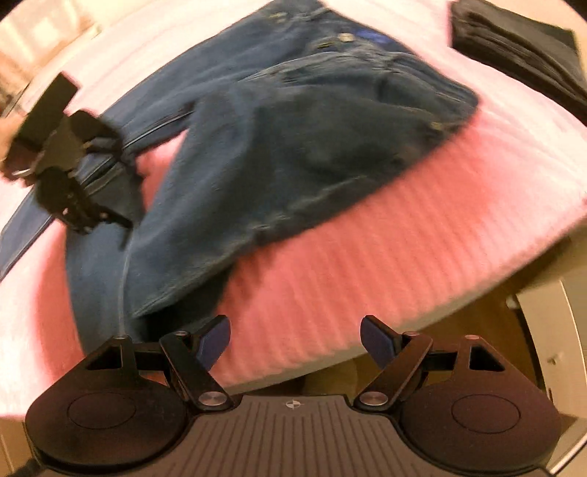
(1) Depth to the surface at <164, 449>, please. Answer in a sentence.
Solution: In camera coordinates, the surface at <164, 449> has a depth of 3.8 cm.
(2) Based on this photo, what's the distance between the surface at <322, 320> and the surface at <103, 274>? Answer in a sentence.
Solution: The direct distance between the surface at <322, 320> and the surface at <103, 274> works out to 23.8 cm.
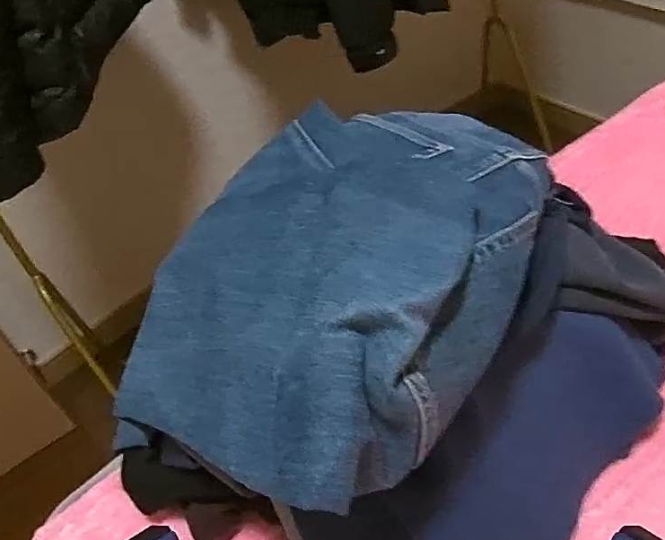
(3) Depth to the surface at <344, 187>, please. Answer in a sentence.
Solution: In camera coordinates, the surface at <344, 187> has a depth of 42.8 cm.
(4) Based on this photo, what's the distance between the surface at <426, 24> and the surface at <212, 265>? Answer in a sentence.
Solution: The direct distance between the surface at <426, 24> and the surface at <212, 265> works out to 151.6 cm.
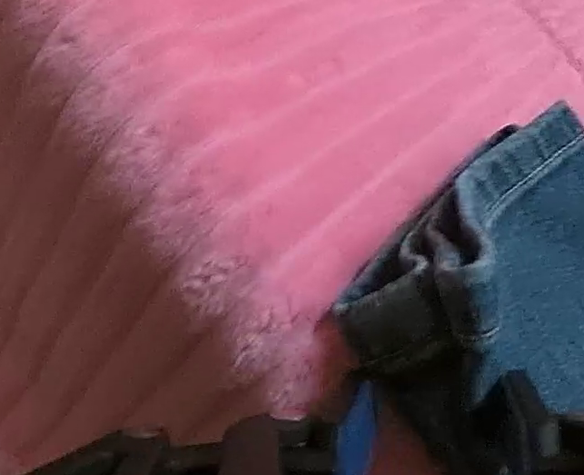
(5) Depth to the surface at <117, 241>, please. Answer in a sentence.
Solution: In camera coordinates, the surface at <117, 241> has a depth of 17.5 cm.
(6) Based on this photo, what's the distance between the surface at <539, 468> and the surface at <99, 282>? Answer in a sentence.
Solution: The direct distance between the surface at <539, 468> and the surface at <99, 282> works out to 12.5 cm.
